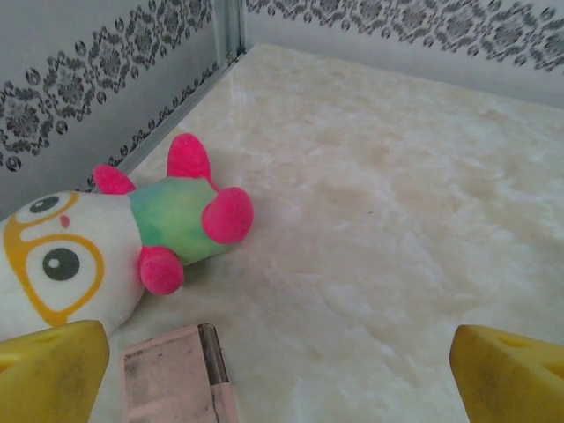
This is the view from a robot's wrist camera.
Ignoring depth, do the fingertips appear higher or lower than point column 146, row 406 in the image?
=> Higher
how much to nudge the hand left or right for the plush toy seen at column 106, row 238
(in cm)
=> Left: 11.6 centimeters
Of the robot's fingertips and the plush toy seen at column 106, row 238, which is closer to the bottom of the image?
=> The robot's fingertips
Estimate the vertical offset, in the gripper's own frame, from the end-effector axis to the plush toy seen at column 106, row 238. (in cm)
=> Down: 4.4 centimeters
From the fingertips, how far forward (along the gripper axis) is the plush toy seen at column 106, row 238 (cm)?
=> 13.1 centimeters
